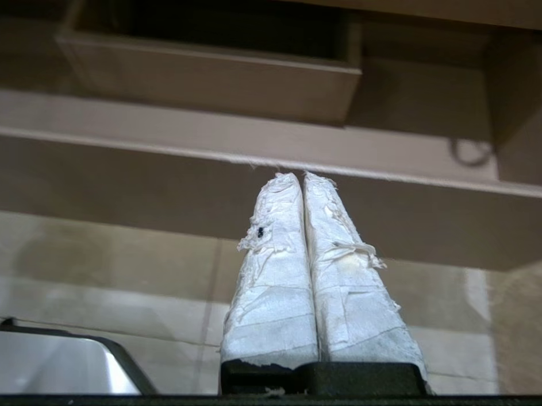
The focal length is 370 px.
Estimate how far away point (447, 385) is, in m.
0.691
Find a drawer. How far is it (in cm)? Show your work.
Pixel: (247, 58)
Edge pixels: (59, 34), (360, 69)
Size in pixels = sqrt((360 - 59)**2 + (69 - 34)**2) = 303 px
Real size ~ 41.9 cm
Distance = focal length * real size / size in pixels = 370 * 41.9 / 303 = 51.2 cm
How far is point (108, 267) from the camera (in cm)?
76.5
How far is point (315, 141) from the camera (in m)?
0.593
